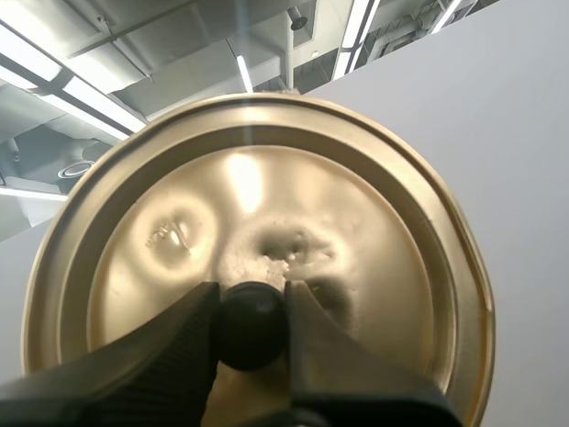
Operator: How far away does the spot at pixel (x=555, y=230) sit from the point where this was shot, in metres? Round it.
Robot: 0.27 metres
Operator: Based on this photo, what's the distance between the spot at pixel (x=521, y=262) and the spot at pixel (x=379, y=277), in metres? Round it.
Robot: 0.20 metres
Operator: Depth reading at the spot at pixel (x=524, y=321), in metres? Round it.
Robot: 0.27 metres
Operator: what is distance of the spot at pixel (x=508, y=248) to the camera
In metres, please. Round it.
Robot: 0.27 metres
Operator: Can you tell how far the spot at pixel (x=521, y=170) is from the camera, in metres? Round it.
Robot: 0.27 metres
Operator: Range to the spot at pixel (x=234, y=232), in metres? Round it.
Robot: 0.14 metres
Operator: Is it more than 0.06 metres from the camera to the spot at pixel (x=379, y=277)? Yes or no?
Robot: yes
